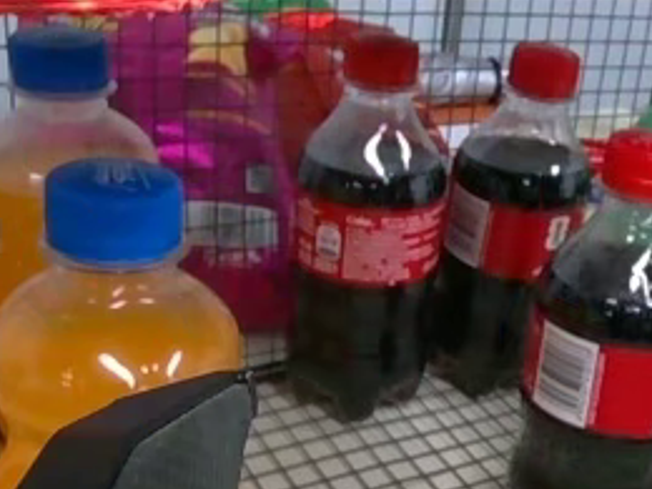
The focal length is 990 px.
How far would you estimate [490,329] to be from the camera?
41.6 cm

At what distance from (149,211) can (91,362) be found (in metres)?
0.036

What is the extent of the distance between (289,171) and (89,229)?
0.241 meters

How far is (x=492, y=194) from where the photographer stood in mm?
392

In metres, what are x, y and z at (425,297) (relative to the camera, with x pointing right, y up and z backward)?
(0.040, -0.021, -0.394)

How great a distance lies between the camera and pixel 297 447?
39.8cm

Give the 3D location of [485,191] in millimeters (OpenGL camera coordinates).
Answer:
(64, 21, -393)

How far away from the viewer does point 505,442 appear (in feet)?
1.327

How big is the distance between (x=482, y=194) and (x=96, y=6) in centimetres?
26.3

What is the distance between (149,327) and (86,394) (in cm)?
2.0

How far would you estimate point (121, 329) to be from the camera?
0.745 feet

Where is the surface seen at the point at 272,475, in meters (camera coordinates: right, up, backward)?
(-0.020, -0.088, -0.380)

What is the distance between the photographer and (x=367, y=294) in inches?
14.96

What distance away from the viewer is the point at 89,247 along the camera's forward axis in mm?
223

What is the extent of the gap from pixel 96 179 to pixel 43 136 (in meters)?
0.105

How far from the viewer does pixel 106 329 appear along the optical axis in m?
0.227

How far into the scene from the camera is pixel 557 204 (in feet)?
1.282

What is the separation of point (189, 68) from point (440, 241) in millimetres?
179
